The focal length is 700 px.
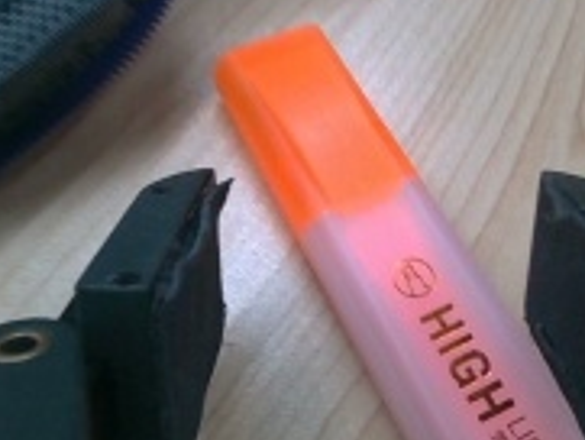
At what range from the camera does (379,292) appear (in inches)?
4.45

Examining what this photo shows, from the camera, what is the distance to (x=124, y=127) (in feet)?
0.467

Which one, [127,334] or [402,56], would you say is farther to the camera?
[402,56]

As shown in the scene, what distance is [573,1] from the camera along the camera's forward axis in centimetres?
16.2

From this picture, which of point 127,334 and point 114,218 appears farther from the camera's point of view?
point 114,218

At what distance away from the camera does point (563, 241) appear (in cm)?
9.1

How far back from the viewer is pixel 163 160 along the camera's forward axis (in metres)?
0.139

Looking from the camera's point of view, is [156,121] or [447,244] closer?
[447,244]

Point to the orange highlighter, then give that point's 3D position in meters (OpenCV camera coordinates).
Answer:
(425,318), at (0.021, 0.016, 0.110)

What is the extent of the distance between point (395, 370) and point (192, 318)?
38 millimetres

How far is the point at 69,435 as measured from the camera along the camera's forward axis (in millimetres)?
61

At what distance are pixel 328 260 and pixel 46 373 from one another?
0.059 m

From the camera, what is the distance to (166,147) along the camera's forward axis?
14.0 centimetres

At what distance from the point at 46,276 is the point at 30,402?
65 millimetres

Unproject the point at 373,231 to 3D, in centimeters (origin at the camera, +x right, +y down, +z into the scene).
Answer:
(1.4, 0.2, 11.8)

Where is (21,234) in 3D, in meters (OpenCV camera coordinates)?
(-0.049, 0.003, 0.131)

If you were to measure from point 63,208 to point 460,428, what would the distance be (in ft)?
0.267

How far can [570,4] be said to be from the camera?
162mm
